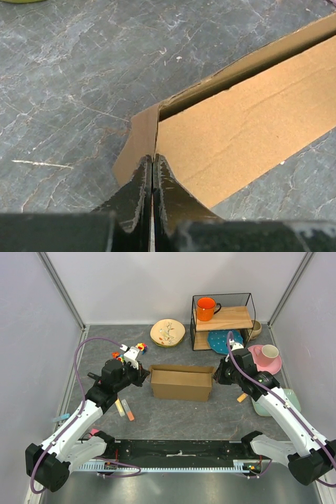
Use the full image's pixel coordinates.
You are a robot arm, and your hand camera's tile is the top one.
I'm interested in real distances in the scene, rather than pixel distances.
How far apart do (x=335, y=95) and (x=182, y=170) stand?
0.417 ft

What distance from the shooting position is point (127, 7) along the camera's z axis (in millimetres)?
426

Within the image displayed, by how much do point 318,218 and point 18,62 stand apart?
1.438 feet

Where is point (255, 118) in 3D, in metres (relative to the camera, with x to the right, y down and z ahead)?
(0.056, -0.005, 0.189)

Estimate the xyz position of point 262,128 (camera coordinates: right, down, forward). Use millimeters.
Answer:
(60, 1, 188)

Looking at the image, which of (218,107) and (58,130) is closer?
(218,107)

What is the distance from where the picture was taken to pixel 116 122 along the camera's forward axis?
14.42 inches

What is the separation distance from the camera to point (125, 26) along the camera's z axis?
415mm

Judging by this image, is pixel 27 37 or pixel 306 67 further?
pixel 27 37

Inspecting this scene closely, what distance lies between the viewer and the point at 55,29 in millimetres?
388

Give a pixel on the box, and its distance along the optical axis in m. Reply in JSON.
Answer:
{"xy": [271, 116], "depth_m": 0.192}

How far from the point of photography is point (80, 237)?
0.105ft

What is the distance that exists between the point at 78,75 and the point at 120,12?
120mm

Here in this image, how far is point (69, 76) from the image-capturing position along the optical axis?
37.1cm

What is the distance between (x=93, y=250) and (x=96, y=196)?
0.317 m

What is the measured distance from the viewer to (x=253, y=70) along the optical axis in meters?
0.206

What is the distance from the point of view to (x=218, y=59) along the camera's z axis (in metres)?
0.433

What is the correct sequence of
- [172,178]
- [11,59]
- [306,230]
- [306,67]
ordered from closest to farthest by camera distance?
[306,230] → [172,178] → [306,67] → [11,59]
